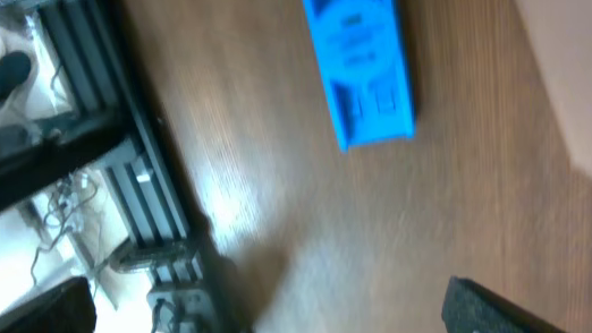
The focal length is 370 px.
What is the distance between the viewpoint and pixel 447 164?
28.7cm

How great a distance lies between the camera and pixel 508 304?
0.080m

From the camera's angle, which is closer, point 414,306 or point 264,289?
point 414,306

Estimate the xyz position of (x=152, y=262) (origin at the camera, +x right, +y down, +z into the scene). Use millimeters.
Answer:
(-136, 91, 341)

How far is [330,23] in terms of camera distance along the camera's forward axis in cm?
24.5

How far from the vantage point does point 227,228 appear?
1.144ft

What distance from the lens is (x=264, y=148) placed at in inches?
12.11

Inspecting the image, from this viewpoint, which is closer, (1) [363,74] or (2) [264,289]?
(1) [363,74]

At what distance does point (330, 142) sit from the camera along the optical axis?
0.295 m

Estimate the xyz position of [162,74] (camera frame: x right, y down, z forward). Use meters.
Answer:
(-0.111, -0.077, 0.297)

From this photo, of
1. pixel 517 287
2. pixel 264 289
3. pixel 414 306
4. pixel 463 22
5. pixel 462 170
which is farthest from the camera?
pixel 264 289

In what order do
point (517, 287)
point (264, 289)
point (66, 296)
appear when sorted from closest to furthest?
point (66, 296) → point (517, 287) → point (264, 289)

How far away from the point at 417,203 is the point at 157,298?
26.1cm

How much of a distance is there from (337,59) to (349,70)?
12 millimetres

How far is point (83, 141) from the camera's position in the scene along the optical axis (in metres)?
0.256

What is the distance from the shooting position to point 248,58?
0.917ft

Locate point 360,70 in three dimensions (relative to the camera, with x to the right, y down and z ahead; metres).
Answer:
(0.043, -0.066, 0.254)

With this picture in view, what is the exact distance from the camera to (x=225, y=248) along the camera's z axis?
14.12 inches

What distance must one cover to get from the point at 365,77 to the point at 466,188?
0.120m

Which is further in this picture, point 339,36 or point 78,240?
point 78,240

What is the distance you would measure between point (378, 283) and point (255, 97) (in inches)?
7.88

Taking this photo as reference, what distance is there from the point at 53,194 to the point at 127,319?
17.3 centimetres

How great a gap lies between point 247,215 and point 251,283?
80 millimetres
